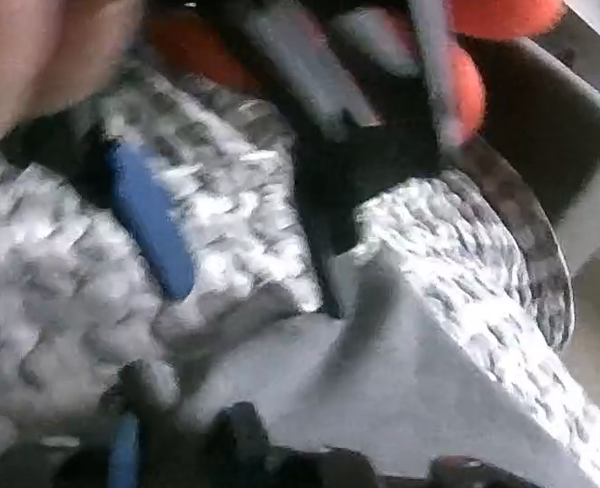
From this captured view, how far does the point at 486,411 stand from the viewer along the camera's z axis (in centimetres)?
23.6

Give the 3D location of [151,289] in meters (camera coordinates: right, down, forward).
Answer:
(-0.054, 0.017, 0.241)

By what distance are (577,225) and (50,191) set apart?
1.822 feet

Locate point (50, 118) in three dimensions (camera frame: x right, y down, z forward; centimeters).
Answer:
(-6.7, -3.4, 17.2)

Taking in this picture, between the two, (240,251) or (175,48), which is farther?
(175,48)

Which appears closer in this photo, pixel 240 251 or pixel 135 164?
pixel 135 164

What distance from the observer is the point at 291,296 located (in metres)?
0.280

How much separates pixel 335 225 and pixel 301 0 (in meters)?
0.067

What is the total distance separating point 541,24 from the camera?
539 mm

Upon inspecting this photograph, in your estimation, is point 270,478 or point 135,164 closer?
point 270,478

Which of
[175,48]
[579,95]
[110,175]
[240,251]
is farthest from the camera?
[579,95]

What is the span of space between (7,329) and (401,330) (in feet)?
0.451

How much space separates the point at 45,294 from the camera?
210mm

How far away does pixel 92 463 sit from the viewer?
91 mm

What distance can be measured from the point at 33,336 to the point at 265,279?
0.374 feet

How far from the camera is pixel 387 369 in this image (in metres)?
0.232

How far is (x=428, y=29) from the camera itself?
121 millimetres

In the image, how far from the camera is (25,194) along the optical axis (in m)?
0.252

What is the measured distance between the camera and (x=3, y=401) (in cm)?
16.6

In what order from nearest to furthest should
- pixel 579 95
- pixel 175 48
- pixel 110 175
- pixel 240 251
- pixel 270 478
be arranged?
pixel 270 478 < pixel 110 175 < pixel 240 251 < pixel 175 48 < pixel 579 95

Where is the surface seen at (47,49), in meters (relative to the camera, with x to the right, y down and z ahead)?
(-0.042, -0.033, 0.105)

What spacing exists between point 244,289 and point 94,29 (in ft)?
0.561

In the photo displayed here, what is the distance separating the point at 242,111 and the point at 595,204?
394mm
